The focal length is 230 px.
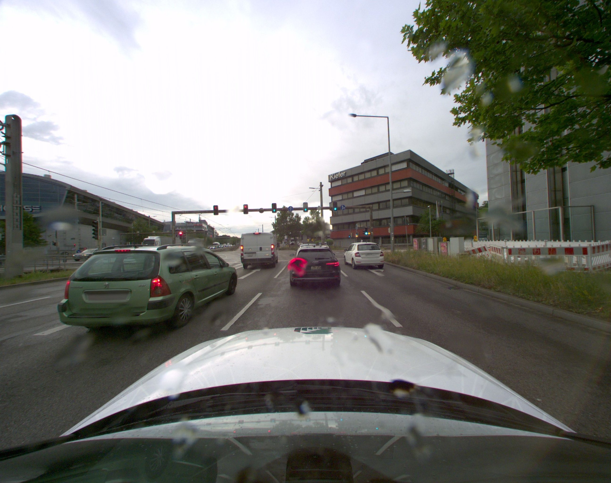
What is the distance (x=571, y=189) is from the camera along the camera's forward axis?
648 inches

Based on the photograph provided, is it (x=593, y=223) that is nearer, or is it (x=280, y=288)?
(x=280, y=288)

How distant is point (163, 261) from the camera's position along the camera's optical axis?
3.89 metres

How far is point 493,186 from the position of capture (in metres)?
23.0

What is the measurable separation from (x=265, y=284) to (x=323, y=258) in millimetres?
2430

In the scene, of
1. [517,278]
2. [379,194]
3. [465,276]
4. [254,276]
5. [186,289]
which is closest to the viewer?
[186,289]

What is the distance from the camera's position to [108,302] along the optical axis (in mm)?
3526

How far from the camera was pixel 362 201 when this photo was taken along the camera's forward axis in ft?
186

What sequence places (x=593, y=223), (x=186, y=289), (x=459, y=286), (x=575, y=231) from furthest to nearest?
(x=575, y=231), (x=593, y=223), (x=459, y=286), (x=186, y=289)

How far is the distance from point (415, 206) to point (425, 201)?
7147mm

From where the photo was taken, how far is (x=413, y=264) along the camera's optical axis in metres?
11.7

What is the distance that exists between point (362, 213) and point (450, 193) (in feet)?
103

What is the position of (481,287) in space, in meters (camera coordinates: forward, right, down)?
(6.61, 4.98, 1.36)

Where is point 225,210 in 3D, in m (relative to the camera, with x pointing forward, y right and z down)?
(25.18, -9.27, -3.16)

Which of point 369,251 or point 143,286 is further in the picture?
point 369,251

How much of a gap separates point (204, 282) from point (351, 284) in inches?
189

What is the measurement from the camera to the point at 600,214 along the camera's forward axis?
14.9 meters

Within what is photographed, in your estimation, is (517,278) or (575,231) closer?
(517,278)

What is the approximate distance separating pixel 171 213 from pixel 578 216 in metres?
35.3

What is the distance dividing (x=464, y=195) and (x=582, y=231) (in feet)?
240

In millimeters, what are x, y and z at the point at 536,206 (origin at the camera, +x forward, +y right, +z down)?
(18920, 18787, -2704)

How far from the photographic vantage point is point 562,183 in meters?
18.1

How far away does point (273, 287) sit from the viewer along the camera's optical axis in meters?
7.80
